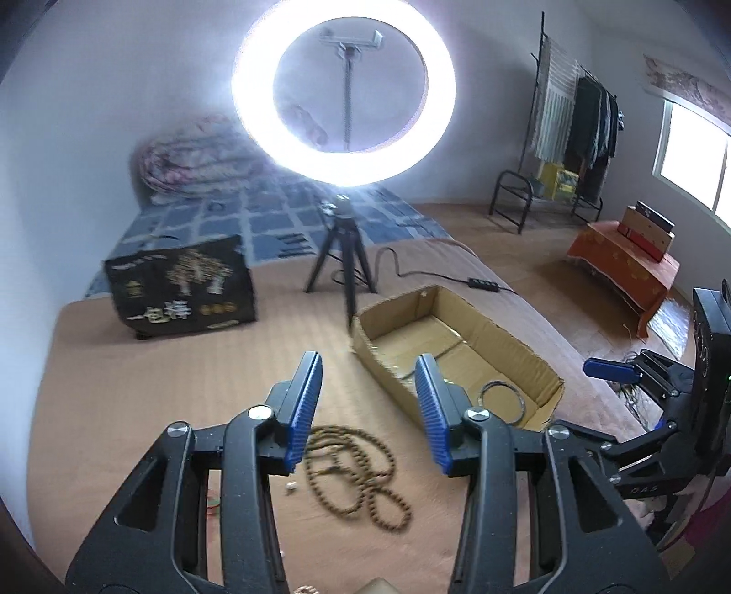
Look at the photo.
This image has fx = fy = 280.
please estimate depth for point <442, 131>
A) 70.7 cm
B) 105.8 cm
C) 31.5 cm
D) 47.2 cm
C
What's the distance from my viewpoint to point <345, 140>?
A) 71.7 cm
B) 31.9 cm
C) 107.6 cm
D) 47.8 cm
B
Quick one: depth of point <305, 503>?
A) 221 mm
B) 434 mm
A
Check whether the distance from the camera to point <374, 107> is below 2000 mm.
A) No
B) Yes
B
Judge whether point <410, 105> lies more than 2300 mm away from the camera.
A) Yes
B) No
B
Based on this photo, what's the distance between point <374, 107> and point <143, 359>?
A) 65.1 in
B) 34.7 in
A
